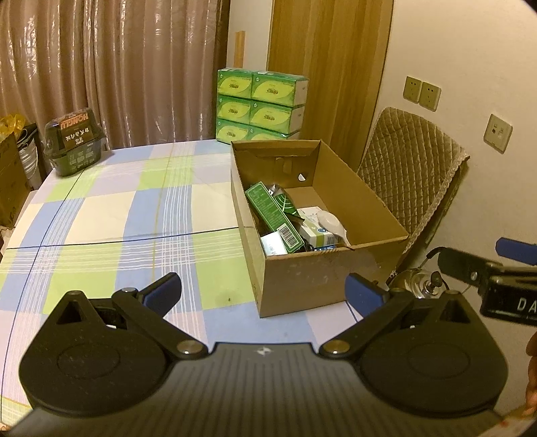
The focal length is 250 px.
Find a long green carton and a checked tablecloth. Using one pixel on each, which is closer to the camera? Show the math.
Long green carton: pixel (274, 215), depth: about 35.9 cm
Checked tablecloth: pixel (117, 215), depth: about 47.4 cm
Compare the depths: 35.9 < 47.4
Closer to the camera: long green carton
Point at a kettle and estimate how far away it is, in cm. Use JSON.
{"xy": [420, 282], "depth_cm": 58.0}
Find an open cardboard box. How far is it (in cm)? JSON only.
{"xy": [312, 269], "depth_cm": 28.3}
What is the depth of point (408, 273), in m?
0.62
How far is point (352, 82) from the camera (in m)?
0.82
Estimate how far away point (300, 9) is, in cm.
59.9
